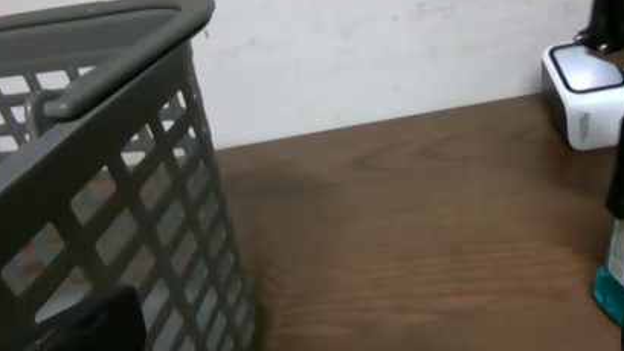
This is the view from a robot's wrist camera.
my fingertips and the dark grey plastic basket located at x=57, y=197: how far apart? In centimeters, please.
~14.4 cm
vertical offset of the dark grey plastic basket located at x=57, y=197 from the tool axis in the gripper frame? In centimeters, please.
down by 2.6 cm
